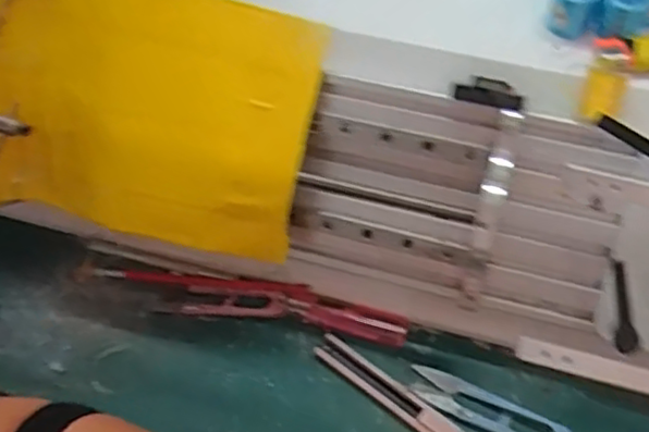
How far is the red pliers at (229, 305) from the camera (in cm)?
46.2
